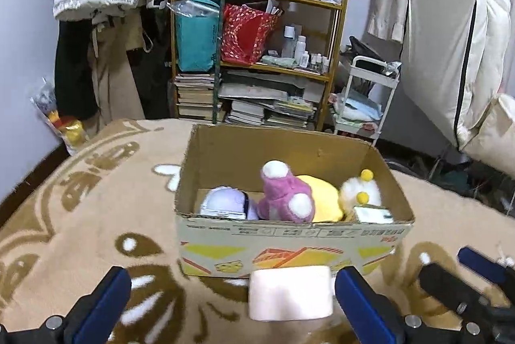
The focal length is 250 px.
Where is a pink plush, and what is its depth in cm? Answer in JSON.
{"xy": [283, 197], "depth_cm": 21.0}
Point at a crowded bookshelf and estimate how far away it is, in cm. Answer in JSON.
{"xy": [265, 67], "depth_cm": 91.3}
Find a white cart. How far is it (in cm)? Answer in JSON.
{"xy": [366, 96], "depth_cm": 95.9}
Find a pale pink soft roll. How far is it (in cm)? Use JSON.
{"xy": [291, 293], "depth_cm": 21.0}
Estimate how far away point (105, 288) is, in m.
0.085
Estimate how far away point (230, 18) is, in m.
0.788
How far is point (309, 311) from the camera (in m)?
0.199
